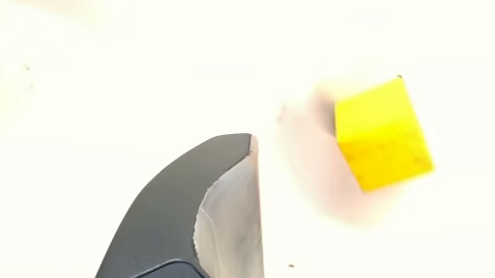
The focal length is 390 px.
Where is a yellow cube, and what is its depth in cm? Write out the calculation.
Position in the image: (385, 149)
Endpoints: (363, 91), (396, 180)
Size in the image = sqrt((396 - 363)^2 + (180 - 91)^2) = 95 px
True size ≈ 5.3 cm
Depth = focal length * true size / size in the image = 390 * 5.3 / 95 = 21.8 cm
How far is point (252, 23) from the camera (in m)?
0.21
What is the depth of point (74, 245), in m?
0.37
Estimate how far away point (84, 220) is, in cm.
34.4
